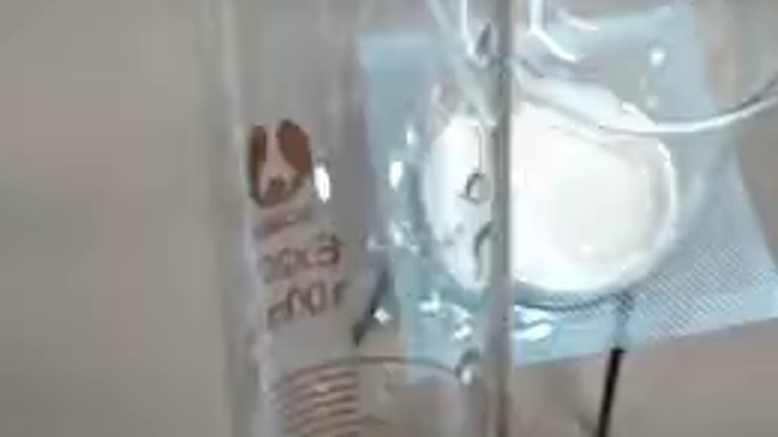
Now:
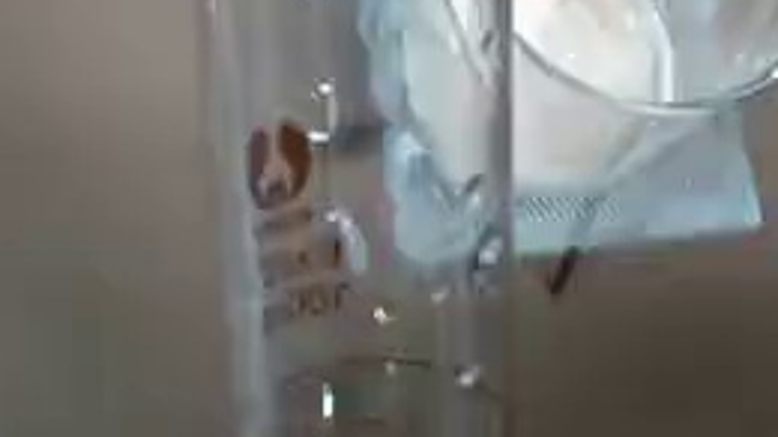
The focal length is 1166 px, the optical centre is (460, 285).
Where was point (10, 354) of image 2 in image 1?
out of view
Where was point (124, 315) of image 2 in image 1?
out of view
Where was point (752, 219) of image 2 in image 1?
out of view
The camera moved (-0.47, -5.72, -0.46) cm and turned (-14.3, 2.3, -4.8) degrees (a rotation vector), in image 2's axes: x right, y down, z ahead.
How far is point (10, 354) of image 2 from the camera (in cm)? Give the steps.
Match in image 1: out of view, so can't triangulate
Estimated depth ≈ 46.9 cm
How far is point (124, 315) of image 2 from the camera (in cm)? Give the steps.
Match in image 1: out of view, so can't triangulate
Estimated depth ≈ 47.9 cm
